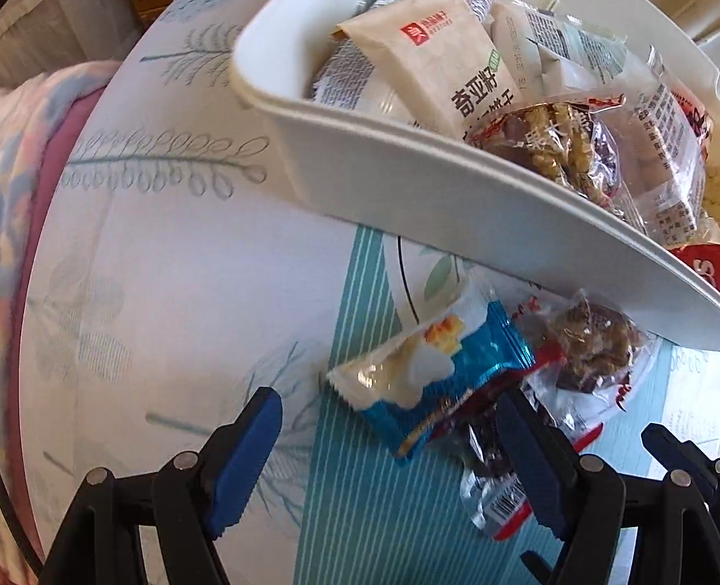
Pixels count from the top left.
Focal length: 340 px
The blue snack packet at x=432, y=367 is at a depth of 0.129 m.
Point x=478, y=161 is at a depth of 0.070 m.
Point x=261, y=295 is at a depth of 0.149 m.
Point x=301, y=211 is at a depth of 0.155 m.
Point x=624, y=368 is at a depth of 0.125 m.
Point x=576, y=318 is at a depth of 0.132 m.
